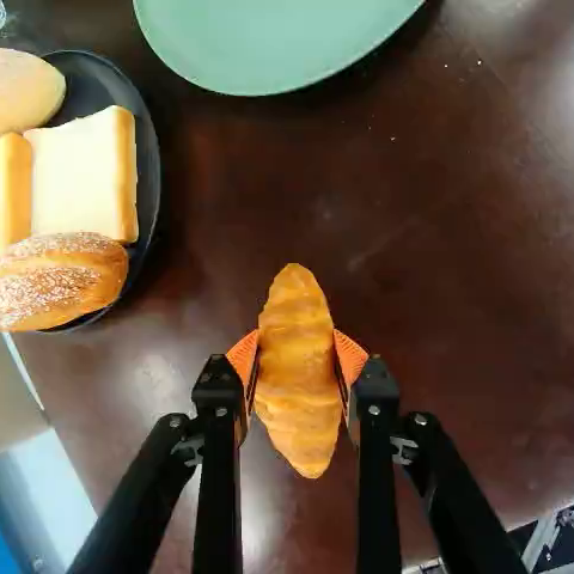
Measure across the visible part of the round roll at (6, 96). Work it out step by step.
True size ~ 6.7 cm
Edge pixels: (6, 48), (6, 133)
Size in pixels = 133 - 48 = 85 px
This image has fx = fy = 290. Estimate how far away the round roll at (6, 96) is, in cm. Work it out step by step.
Distance from the camera = focal length * true size / size in pixels = 290 * 6.7 / 85 = 22.9 cm
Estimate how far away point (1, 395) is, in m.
0.477
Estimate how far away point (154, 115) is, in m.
0.242
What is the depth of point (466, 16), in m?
0.178
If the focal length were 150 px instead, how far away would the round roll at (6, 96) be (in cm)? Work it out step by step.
Distance from the camera = focal length * true size / size in pixels = 150 * 6.7 / 85 = 11.8 cm
